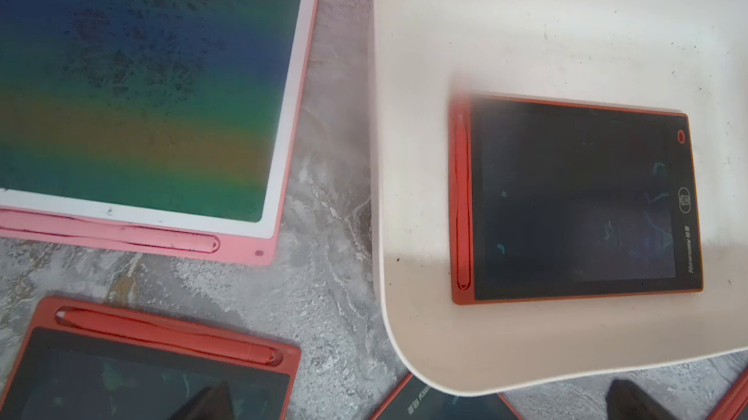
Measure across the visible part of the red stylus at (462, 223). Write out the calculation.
Actual size ≈ 11.8 cm
Opposite edges: (461, 113), (463, 288)
Apparent size = sqrt((463 - 461)^2 + (288 - 113)^2) = 175 px
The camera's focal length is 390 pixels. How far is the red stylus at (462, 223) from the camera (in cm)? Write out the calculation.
Depth = focal length * actual size / apparent size = 390 * 11.8 / 175 = 26.3 cm
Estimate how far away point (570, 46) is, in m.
0.331
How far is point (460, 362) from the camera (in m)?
0.229
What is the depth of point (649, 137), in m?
0.332
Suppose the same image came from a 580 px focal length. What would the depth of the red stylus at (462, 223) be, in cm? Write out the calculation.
Depth = focal length * actual size / apparent size = 580 * 11.8 / 175 = 39.1 cm
